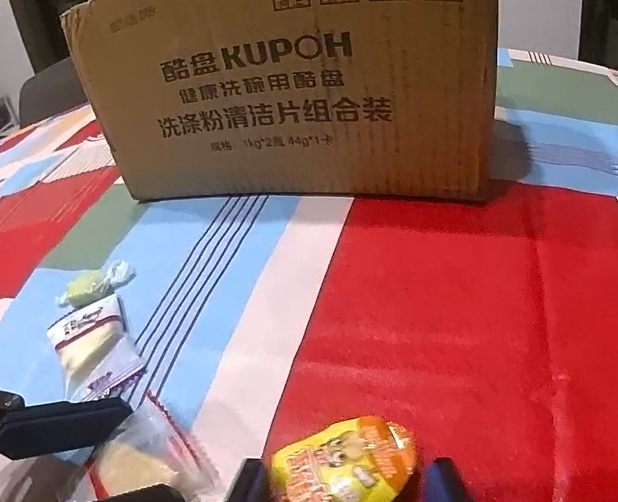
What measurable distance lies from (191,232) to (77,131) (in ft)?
1.519

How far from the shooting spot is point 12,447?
110mm

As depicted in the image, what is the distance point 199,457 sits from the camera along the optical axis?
0.432 ft

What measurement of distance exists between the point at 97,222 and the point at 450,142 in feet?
0.798

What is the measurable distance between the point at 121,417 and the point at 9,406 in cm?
4.5

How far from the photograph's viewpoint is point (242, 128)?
0.740 feet

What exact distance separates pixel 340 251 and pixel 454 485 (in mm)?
130

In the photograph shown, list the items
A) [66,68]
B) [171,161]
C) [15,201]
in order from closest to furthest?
1. [171,161]
2. [15,201]
3. [66,68]

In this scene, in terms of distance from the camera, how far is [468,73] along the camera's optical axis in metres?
0.169

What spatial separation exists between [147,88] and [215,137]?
52 mm

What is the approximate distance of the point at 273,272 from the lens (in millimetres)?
200

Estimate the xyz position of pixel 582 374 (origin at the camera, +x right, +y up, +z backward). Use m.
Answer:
(0.101, -0.041, -0.128)

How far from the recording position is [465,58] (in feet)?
0.541

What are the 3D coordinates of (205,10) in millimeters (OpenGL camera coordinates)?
(-52, 122, -182)

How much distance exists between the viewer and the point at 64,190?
37.0 centimetres

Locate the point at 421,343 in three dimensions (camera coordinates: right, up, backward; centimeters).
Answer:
(4.3, -3.4, -15.3)

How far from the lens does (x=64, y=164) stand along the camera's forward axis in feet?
1.453

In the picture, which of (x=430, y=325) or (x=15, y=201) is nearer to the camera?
(x=430, y=325)

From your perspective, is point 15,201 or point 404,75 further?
point 15,201

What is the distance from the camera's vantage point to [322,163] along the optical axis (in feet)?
0.749

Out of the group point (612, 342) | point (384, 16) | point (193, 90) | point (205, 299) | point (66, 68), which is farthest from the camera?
point (66, 68)

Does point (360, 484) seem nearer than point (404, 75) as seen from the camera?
Yes

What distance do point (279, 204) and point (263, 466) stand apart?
164mm
